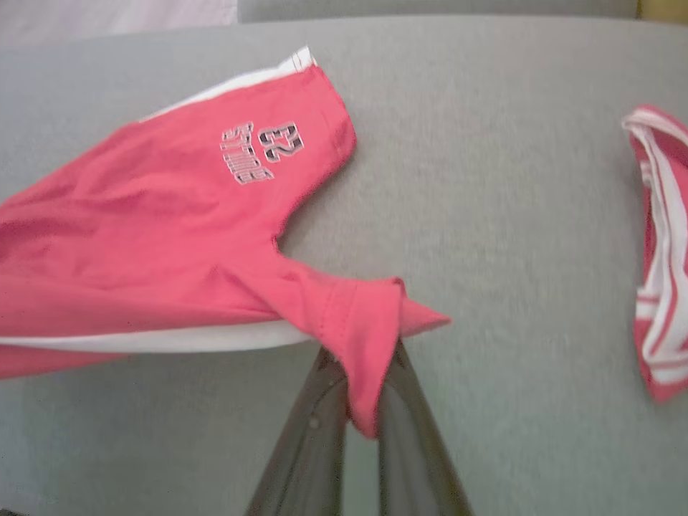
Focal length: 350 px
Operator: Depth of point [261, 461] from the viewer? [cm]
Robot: Roughly 20.9 centimetres.
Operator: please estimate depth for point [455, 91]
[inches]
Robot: Roughly 11.9 inches.
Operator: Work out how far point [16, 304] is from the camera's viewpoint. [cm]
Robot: Roughly 16.9 centimetres.
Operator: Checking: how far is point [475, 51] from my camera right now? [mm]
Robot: Roughly 328 millimetres.
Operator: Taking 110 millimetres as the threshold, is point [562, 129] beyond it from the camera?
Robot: Yep.
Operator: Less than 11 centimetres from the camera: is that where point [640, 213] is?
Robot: Nope.
